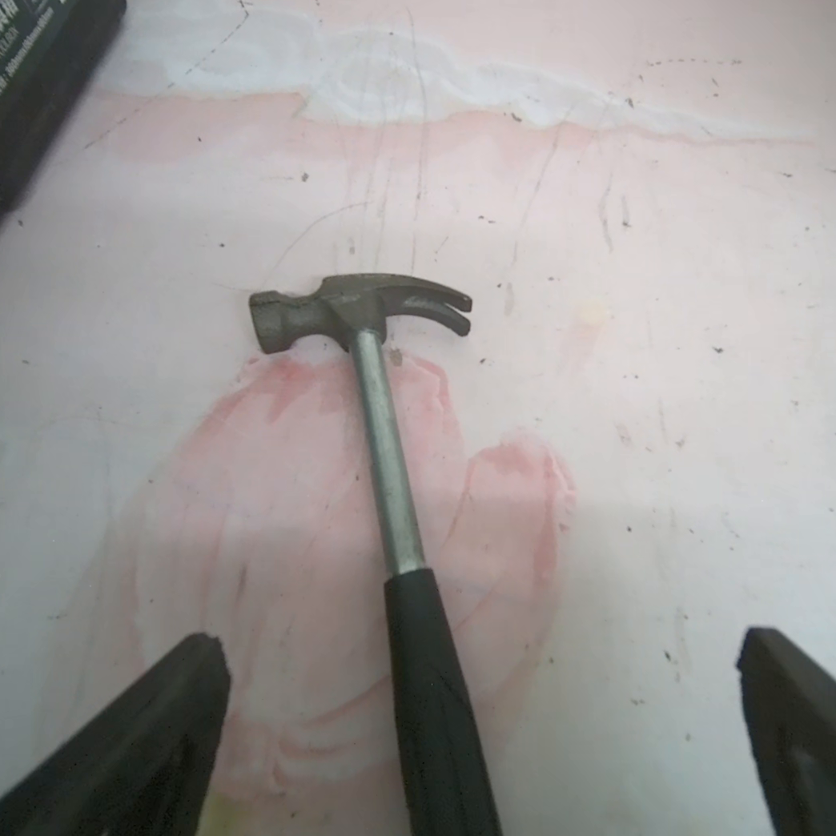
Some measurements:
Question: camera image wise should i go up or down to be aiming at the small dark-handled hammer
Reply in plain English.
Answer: It has to go down to point at the small dark-handled hammer.

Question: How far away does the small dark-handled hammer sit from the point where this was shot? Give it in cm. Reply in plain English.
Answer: Around 10.5 centimeters.

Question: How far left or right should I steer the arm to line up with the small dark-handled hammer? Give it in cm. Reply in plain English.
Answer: Best guess: 0.6 centimeters left.

